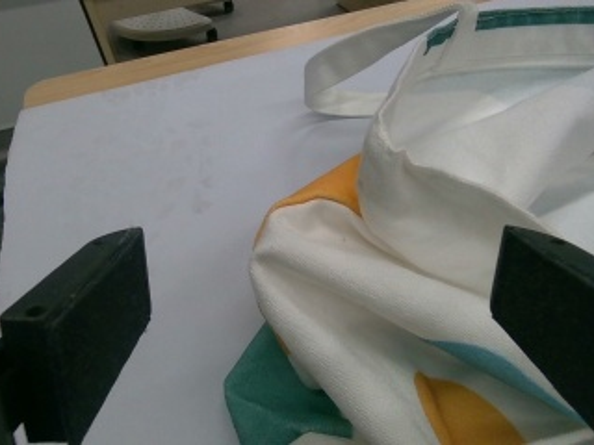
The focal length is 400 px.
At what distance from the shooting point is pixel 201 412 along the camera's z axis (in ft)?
0.681

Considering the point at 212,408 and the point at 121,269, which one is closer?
the point at 121,269

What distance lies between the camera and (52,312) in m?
0.061

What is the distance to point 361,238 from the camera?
0.178m

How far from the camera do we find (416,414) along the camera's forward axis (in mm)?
148

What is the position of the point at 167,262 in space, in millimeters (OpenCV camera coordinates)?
(-93, 29, 285)

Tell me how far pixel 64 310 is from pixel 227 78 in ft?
1.286

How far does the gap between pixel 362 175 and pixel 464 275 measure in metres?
0.057

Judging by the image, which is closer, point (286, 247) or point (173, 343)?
point (286, 247)

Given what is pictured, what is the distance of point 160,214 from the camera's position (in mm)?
322

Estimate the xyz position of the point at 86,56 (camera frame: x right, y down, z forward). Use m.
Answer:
(-0.825, -0.651, 1.529)

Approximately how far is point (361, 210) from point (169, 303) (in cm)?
15.2

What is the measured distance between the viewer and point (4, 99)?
152.8cm

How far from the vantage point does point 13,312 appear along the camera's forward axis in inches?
2.37

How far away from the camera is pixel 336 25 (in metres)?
0.450

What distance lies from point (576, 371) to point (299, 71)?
34.2 centimetres

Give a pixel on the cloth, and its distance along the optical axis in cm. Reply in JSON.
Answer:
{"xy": [403, 260], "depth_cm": 17.4}
